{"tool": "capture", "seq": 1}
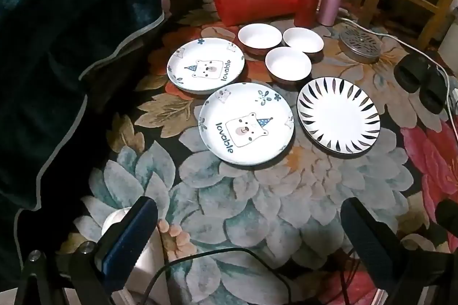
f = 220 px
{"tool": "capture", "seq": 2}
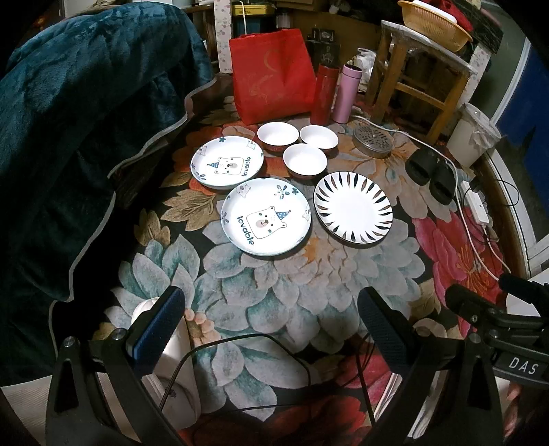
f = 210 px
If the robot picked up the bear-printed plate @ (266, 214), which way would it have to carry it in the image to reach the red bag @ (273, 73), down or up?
up

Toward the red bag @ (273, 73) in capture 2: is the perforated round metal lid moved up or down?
up

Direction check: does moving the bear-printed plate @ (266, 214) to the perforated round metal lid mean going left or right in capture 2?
right

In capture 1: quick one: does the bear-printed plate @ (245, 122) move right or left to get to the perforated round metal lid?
right

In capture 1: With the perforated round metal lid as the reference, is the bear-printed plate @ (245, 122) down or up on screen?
down

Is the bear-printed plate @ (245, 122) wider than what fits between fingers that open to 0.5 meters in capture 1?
no

